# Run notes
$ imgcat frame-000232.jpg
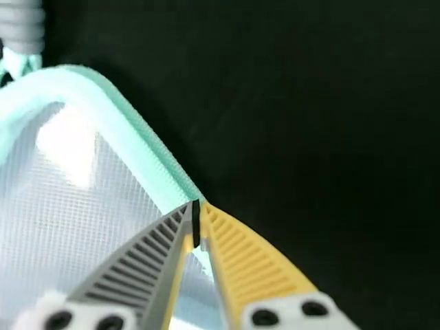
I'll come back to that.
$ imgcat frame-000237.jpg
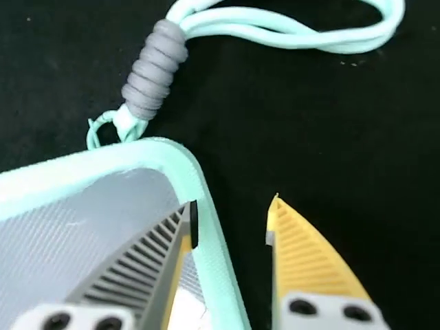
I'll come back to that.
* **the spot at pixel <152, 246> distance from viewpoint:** 103 mm
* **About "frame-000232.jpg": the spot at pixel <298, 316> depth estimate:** 71 mm
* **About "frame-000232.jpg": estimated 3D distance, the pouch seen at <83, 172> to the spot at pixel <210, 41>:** 74 mm
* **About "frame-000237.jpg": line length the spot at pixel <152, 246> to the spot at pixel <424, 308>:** 125 mm
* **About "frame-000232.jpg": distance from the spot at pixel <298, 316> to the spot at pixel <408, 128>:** 90 mm
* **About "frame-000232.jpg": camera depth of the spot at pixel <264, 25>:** 117 mm
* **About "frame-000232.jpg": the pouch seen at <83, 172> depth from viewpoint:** 131 mm
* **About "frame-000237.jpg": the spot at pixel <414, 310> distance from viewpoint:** 138 mm
